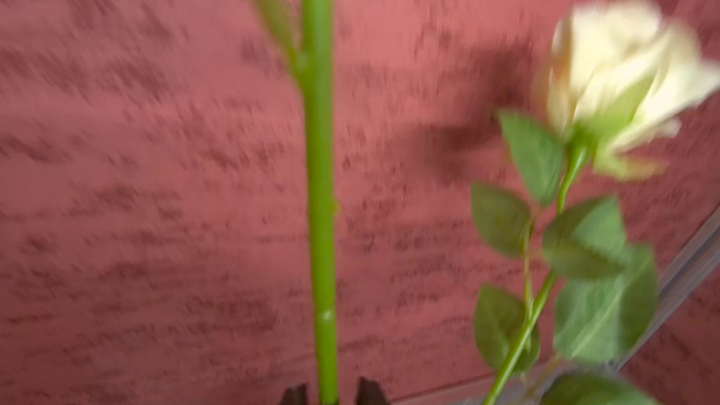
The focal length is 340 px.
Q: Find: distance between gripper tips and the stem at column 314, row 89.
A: Approximately 3.1 in
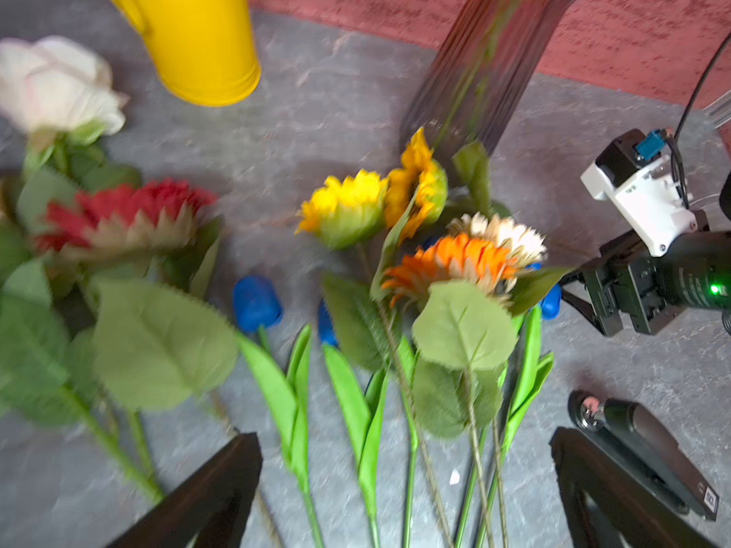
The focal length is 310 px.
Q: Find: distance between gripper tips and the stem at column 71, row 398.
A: Approximately 9.5 in
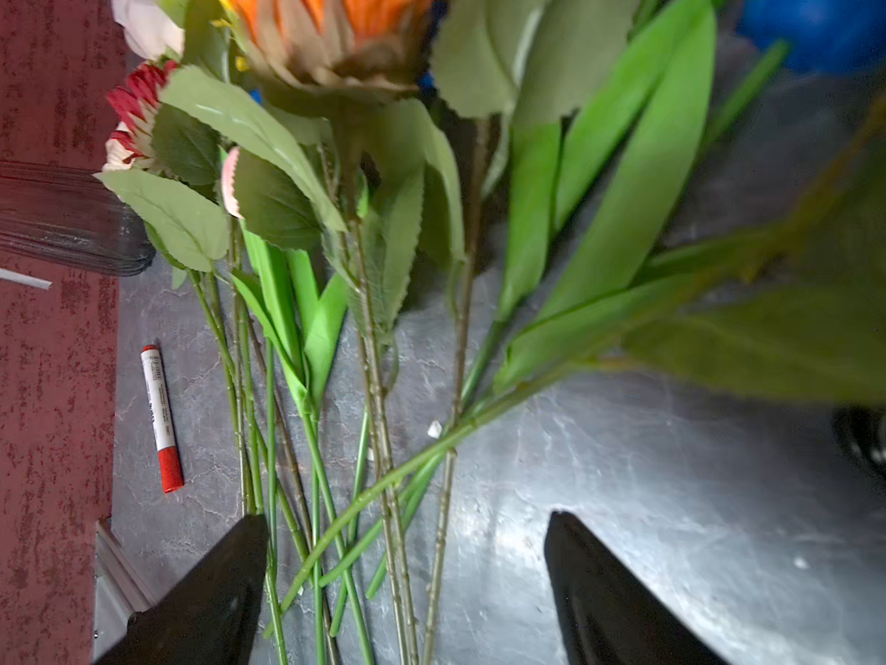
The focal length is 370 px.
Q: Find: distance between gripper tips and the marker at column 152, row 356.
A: Approximately 15.7 in
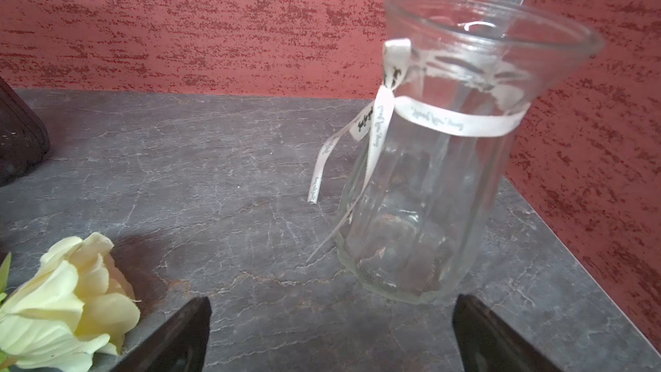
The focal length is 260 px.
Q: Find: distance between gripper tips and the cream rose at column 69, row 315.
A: Approximately 5.5 in
